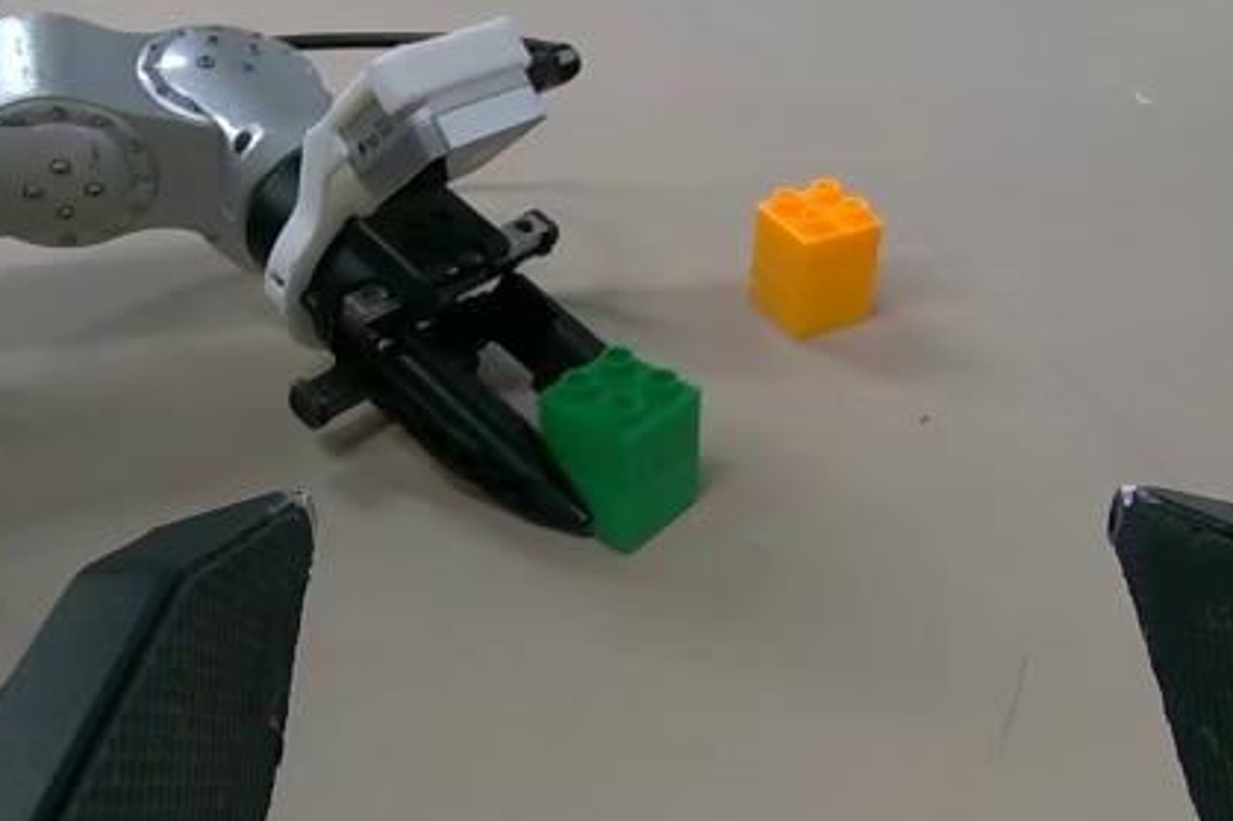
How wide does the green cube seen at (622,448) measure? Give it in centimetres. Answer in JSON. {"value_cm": 3.9}
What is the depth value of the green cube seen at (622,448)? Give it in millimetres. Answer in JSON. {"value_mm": 290}
